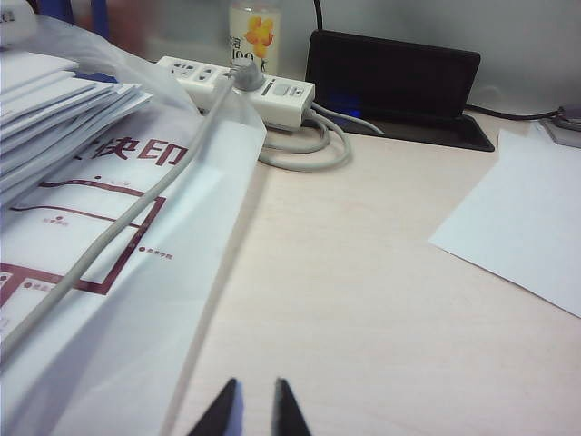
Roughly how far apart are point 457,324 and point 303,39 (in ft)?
1.48

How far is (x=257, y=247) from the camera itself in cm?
32.1

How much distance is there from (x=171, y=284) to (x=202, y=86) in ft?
0.95

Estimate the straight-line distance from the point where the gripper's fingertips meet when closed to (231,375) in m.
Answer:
0.15

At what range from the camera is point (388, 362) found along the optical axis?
0.25m

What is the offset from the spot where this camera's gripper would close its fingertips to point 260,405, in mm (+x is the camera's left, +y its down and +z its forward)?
(11, 61, 125)

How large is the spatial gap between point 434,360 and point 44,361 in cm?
21.6

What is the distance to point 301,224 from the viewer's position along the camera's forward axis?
35.0cm

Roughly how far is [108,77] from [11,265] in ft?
0.91

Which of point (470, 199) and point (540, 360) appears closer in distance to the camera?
point (540, 360)

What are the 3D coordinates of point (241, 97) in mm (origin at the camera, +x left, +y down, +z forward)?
(62, -133, 453)

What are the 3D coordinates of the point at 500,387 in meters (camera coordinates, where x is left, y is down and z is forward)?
(-0.120, 0.100, 0.246)

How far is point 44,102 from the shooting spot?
0.965ft

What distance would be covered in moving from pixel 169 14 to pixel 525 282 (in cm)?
55.8

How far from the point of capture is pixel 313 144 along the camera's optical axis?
463 millimetres

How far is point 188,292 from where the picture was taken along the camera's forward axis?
0.26 metres

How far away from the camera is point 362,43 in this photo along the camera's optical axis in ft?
1.77

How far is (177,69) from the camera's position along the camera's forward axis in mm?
493

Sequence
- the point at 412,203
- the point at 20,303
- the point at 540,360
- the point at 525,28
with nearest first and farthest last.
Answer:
the point at 20,303 < the point at 540,360 < the point at 412,203 < the point at 525,28

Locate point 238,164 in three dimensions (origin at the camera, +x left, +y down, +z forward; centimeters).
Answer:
(5.3, -4.8, 36.3)

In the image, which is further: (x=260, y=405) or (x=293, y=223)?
(x=293, y=223)

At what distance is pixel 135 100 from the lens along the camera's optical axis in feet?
1.21

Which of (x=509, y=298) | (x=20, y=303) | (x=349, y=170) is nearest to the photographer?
(x=20, y=303)

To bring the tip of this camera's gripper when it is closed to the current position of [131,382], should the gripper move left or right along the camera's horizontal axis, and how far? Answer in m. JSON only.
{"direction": "left", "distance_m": 0.076}

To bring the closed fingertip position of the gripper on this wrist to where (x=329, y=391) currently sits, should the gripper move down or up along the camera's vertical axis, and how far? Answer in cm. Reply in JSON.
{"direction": "down", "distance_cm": 5.8}

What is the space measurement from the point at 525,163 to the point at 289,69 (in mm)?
342

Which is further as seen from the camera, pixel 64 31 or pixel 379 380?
pixel 64 31
